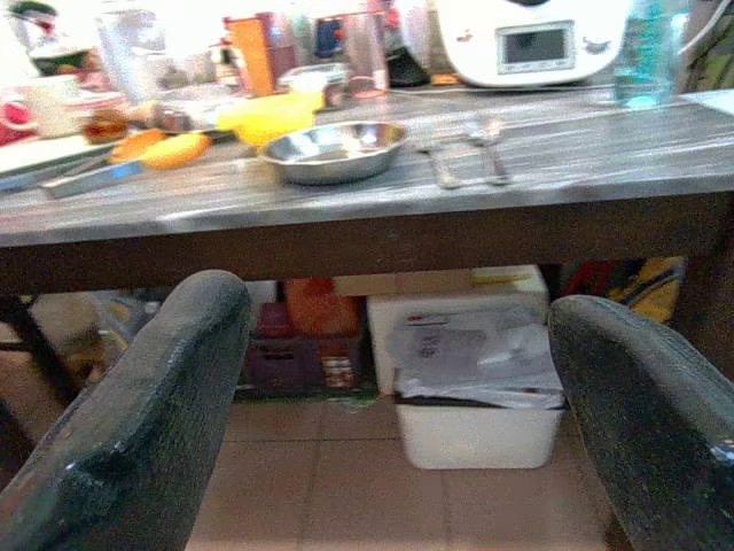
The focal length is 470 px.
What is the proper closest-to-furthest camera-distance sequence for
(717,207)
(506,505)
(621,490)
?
1. (621,490)
2. (717,207)
3. (506,505)

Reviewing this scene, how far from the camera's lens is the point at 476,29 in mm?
751

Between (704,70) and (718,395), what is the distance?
110.8cm

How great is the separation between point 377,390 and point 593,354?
3.753ft

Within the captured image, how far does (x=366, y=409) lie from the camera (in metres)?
1.159

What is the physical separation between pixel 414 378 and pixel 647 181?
566mm

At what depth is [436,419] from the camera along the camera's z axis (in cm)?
89.0

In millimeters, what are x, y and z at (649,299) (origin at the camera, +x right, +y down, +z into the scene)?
(478, 43, 803)

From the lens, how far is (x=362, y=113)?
0.754 m

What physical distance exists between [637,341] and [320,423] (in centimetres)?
113.1

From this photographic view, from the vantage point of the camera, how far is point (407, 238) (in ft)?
1.468

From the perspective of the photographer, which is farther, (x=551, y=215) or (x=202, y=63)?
(x=202, y=63)

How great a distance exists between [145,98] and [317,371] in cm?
73.7

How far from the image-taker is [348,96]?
88.5 cm

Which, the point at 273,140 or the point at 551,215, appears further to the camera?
the point at 273,140

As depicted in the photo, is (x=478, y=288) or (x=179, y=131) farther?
(x=478, y=288)

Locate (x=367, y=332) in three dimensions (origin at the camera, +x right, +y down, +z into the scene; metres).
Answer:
(-0.014, 0.142, 1.141)

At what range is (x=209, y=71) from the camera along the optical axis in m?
0.953

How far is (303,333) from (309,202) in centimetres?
73.6

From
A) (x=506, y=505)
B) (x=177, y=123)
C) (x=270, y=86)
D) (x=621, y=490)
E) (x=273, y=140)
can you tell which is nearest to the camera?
(x=621, y=490)

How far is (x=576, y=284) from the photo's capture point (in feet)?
3.507

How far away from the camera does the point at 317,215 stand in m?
0.434

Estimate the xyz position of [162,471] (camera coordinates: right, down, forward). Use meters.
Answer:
(-0.029, 0.027, 0.063)
